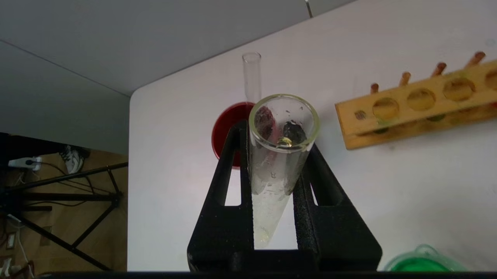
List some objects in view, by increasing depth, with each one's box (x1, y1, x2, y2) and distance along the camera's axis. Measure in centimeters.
wooden test tube rack: [335, 52, 497, 150]; 21.9 cm
green beaker: [384, 244, 466, 272]; 26.6 cm
red cup: [211, 102, 254, 169]; 31.8 cm
white sneaker: [59, 145, 84, 174]; 170.9 cm
white power strip: [8, 157, 42, 171]; 190.0 cm

